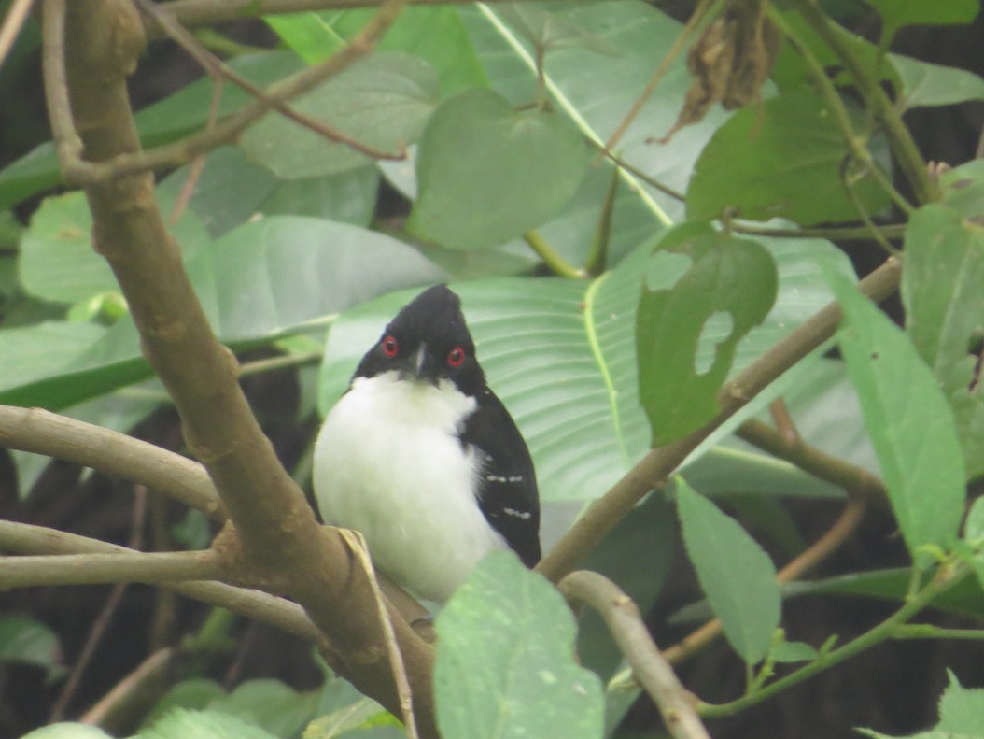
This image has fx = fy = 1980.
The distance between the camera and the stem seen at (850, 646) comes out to 708 mm.
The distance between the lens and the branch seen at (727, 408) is 752 mm.
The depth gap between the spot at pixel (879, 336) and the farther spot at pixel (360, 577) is 130 mm.
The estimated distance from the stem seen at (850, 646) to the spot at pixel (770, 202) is 166 mm.
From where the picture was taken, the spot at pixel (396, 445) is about 1112 mm away.
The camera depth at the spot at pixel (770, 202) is 732 mm.
